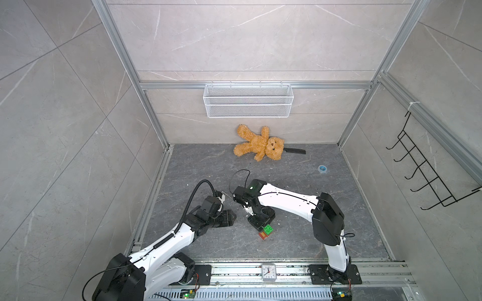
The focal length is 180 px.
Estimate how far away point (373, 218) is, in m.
0.964
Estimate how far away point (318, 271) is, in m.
0.758
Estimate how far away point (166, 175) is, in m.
1.079
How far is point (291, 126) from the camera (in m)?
1.155
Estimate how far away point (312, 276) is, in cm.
74.7
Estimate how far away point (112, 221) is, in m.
0.769
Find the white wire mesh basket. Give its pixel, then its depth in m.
(280, 101), 0.907 m
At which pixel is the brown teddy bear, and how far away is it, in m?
(263, 146), 1.136 m
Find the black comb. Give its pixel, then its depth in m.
(302, 151), 1.199 m
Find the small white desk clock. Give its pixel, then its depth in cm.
(269, 272), 74.5 cm
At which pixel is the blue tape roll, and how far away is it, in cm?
(322, 168), 110.1 cm
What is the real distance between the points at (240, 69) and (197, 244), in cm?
85.1
